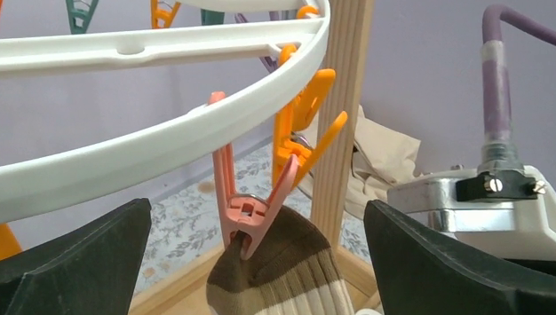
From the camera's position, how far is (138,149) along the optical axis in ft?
0.365

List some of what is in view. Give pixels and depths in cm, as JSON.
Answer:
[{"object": "orange clip", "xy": [303, 119], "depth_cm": 19.6}, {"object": "pink clip", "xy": [244, 211], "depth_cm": 15.8}]

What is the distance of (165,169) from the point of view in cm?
12.2

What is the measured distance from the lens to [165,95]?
0.719m

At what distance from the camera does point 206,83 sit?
0.784 m

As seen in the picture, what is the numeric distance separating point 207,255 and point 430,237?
519 mm

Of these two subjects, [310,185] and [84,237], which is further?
[310,185]

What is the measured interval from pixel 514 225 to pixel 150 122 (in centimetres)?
66.0

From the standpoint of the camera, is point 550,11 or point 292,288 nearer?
point 292,288

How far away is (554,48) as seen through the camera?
580mm

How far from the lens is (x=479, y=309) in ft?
0.240

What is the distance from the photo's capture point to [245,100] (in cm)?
13.6

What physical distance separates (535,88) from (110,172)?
69.1 centimetres

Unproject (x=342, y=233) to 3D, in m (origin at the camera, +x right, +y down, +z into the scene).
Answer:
(0.116, 0.139, 0.697)

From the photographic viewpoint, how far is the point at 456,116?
717 millimetres

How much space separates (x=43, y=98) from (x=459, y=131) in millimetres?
713

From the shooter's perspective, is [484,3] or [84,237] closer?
[84,237]

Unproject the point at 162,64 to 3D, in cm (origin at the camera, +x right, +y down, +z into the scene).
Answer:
(-5.3, -4.3, 17.2)
